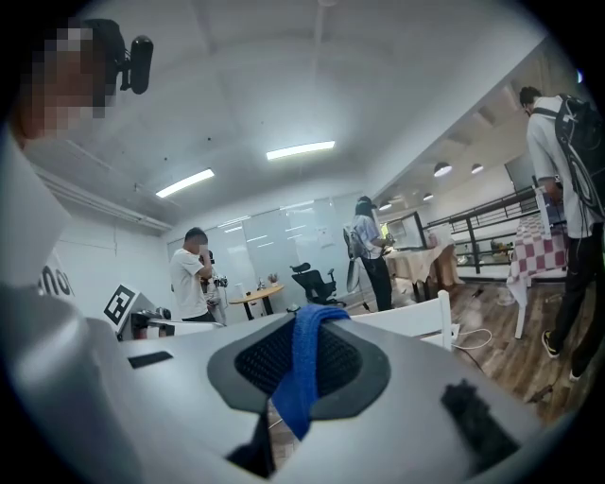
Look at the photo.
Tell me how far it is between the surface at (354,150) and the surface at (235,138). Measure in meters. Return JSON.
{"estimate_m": 3.080}
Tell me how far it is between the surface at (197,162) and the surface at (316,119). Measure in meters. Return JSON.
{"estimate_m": 2.676}
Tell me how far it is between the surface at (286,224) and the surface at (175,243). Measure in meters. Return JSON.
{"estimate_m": 2.932}
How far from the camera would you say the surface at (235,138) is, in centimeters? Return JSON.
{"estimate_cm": 229.0}
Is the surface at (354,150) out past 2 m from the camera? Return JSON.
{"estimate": true}
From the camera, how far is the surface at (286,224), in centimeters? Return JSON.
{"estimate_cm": 319.9}
